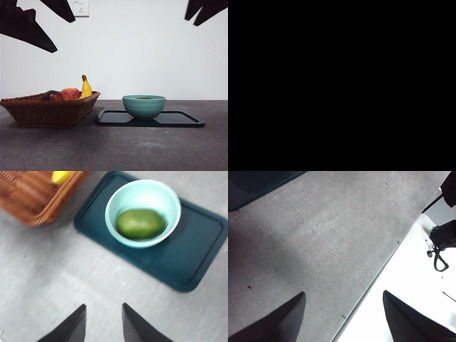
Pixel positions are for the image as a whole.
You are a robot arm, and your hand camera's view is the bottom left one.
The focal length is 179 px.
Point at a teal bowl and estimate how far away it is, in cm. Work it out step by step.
Location: (172, 198)
Edge pixels: (116, 239), (168, 186)
Apparent size = sqrt((168 - 116)^2 + (239 - 186)^2) = 74 px
Real size: about 12.3 cm
Depth = focal length * real size / apparent size = 179 * 12.3 / 74 = 29.8 cm
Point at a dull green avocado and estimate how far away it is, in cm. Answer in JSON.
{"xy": [140, 223], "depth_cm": 30.2}
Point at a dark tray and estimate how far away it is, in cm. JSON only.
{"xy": [204, 246], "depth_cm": 32.4}
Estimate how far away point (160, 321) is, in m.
0.308
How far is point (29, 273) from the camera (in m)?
0.370
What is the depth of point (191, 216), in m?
0.343
